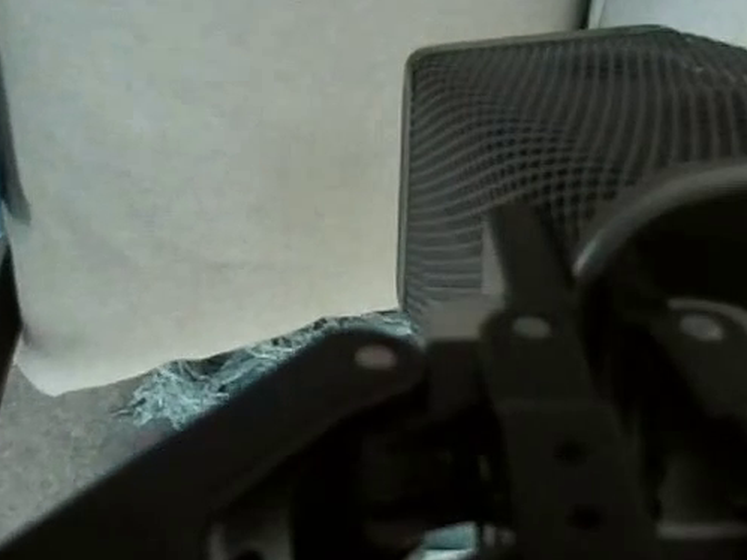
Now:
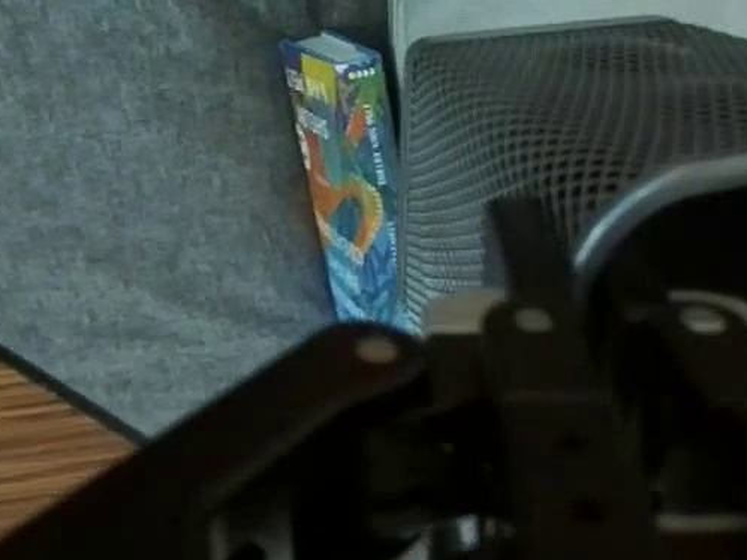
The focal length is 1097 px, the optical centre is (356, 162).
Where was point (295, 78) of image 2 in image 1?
out of view
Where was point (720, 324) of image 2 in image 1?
on the gripper
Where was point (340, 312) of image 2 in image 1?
out of view
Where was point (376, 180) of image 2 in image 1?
out of view
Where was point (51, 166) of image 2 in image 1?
out of view
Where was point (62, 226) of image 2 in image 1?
out of view
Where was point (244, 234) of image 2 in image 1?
out of view
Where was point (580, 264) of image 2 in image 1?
on the gripper
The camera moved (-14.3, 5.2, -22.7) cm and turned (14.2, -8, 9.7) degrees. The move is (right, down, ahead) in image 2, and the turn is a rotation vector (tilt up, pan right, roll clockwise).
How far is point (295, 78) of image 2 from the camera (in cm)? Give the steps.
Same point in image 1: out of view, so can't triangulate
Depth by eye ≈ 81.9 cm
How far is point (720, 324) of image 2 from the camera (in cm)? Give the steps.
Same point in image 1: it moves with the camera, so can't triangulate
Depth by eye ≈ 12.7 cm
